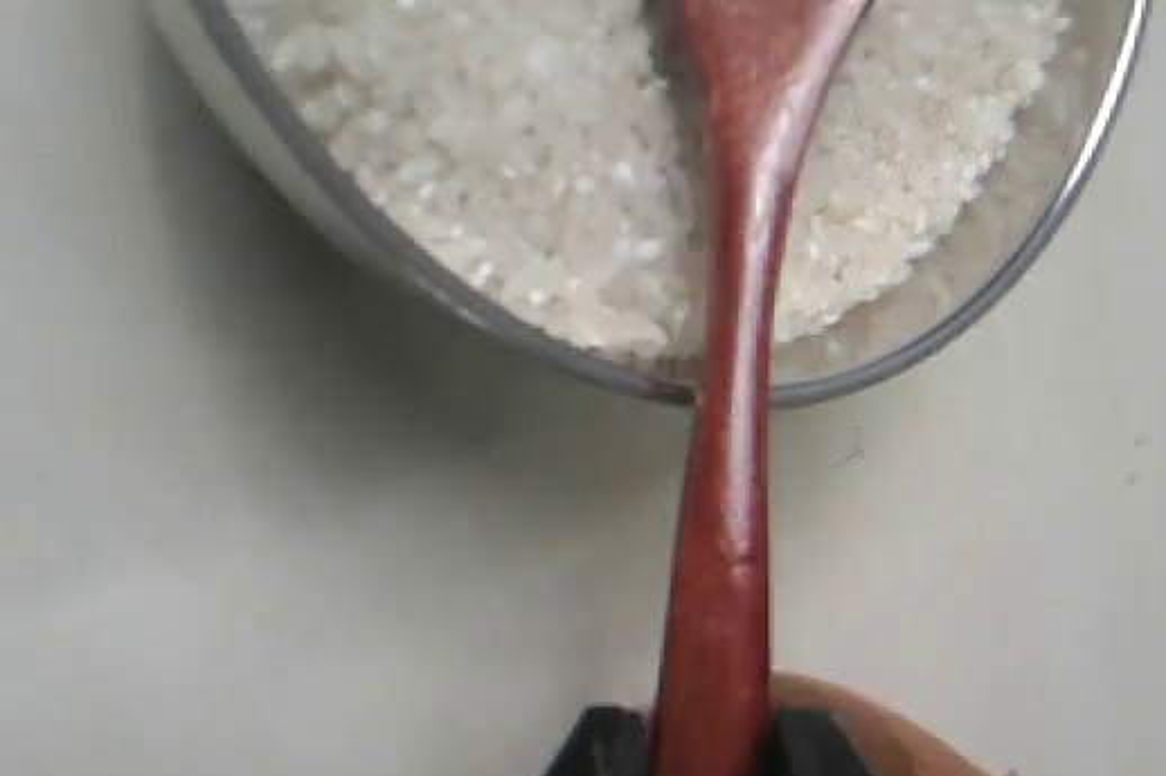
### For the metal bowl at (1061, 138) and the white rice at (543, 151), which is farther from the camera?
the metal bowl

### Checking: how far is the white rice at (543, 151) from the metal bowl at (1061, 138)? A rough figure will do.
8cm

